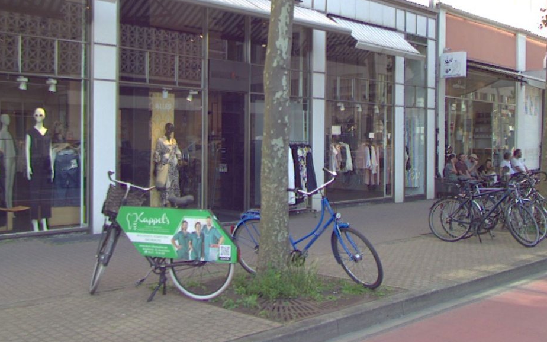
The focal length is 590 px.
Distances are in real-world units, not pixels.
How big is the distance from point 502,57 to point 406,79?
221 inches

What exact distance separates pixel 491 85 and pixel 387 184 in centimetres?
941

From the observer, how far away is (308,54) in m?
13.4

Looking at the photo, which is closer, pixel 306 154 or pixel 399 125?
pixel 306 154

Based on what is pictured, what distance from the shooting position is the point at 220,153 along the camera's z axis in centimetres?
1337

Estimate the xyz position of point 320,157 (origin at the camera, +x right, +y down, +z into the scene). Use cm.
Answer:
(107, -31, 1379)

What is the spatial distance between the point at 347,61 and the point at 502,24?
5.88 m

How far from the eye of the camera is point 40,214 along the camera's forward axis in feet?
30.5

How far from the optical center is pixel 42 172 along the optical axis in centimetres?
918

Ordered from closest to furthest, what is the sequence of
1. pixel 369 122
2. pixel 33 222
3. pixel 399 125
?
1. pixel 33 222
2. pixel 399 125
3. pixel 369 122

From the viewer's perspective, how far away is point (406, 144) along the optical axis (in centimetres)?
1642

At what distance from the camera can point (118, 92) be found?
9.80 meters

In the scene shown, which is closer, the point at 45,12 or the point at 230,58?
the point at 230,58

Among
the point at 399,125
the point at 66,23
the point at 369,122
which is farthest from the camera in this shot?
the point at 369,122

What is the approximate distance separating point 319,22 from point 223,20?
2253 mm

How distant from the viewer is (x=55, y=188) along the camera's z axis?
10.1 metres

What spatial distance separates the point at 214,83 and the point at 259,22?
434cm

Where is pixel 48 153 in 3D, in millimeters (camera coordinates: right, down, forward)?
(-3670, -269, 9301)

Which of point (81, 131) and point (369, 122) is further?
point (369, 122)

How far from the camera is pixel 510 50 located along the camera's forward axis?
21517mm

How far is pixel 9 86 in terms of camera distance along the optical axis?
60.8 feet

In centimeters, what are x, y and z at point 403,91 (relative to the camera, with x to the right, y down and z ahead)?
(349, -208, 1626)

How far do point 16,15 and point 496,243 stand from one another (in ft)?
37.8
